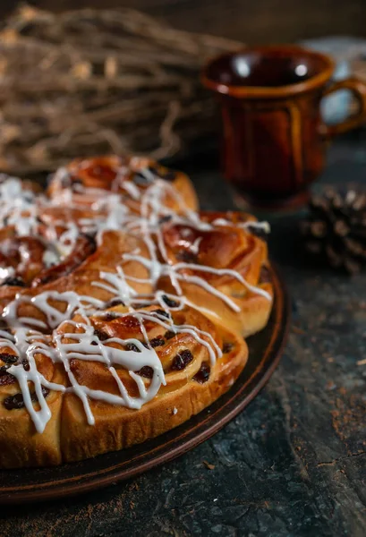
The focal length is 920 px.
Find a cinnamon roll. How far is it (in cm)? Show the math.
Pixel: (122, 183)
Edge pixels: (54, 177), (193, 190)
Size in pixels = √((193 - 54)² + (190 - 177)²) = 140 px
Physical size ≈ 8.5 cm
Distance from the camera = focal length · physical size / size in pixels = 920 · 8.5 / 140 = 55.9 cm
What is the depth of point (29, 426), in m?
0.403
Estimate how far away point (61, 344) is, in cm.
42.3
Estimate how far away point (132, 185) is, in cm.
55.1
